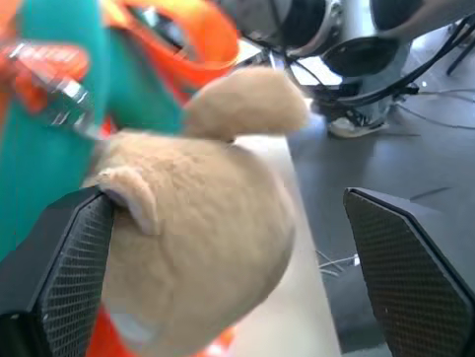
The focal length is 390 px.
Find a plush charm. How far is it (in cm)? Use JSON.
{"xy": [203, 228], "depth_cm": 10.4}
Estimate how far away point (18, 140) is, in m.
0.107
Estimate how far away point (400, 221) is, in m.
0.079
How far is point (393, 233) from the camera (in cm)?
8.2
